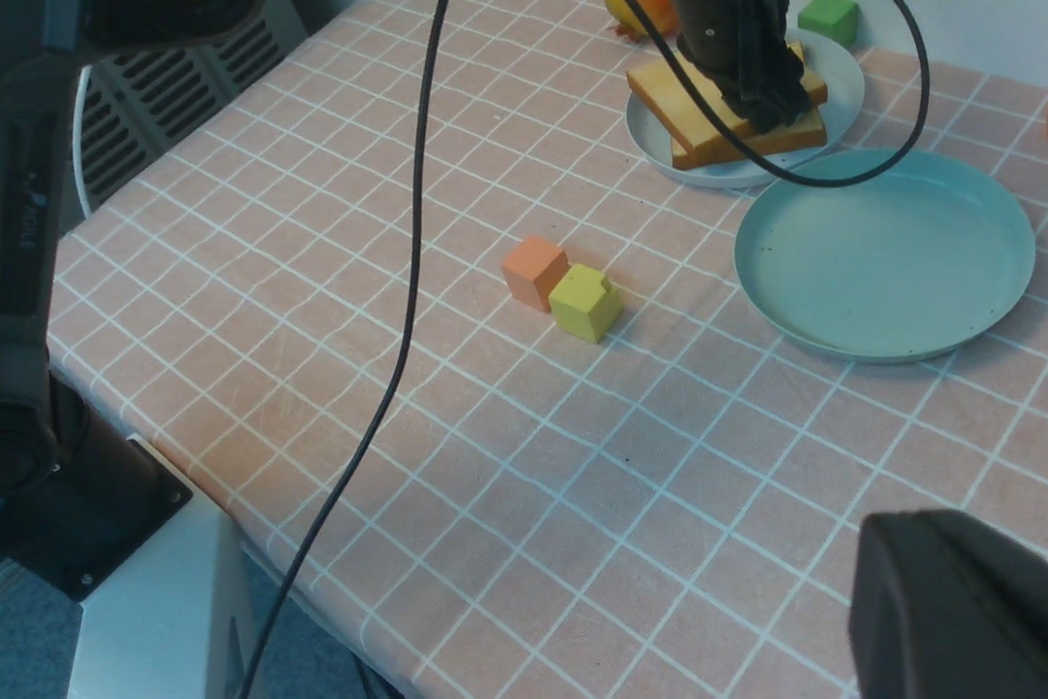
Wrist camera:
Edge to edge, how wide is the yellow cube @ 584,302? 4.7 cm
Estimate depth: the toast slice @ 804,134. 66.5 cm
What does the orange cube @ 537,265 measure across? 4.1 cm
